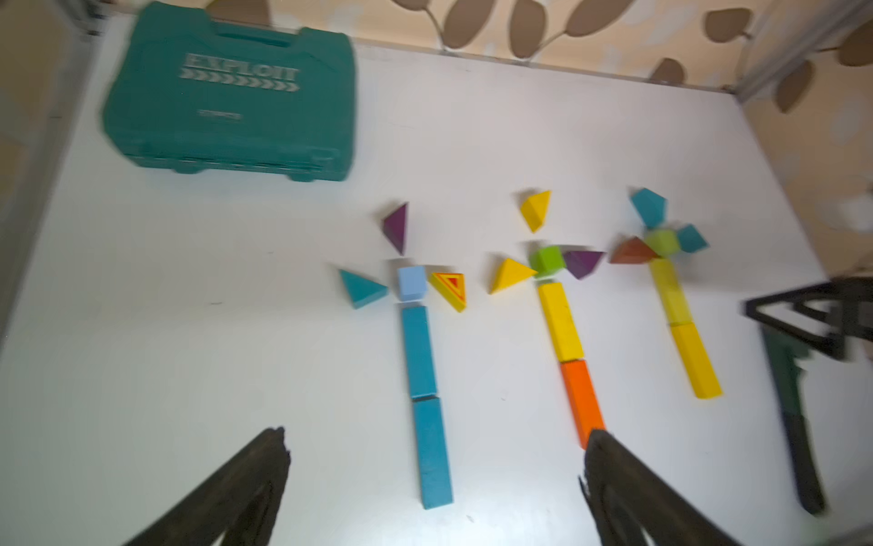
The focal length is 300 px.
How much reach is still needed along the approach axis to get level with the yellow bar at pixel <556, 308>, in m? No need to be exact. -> 0.26 meters
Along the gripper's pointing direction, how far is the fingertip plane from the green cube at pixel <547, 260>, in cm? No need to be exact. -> 29 centimeters
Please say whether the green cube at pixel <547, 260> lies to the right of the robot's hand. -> yes
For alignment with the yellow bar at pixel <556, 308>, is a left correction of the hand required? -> no
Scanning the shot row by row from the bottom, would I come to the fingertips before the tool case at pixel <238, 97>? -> yes
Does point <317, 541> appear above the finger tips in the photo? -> no
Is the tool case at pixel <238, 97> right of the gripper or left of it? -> left
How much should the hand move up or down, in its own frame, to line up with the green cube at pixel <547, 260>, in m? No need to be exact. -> 0.07 meters down
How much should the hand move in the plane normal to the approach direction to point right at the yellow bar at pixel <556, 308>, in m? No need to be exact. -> 0.15 meters right, 0.12 meters down
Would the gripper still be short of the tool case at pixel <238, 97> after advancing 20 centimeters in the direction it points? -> yes
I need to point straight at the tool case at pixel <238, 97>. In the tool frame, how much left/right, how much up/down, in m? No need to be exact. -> 0.22 meters left, 0.10 meters up
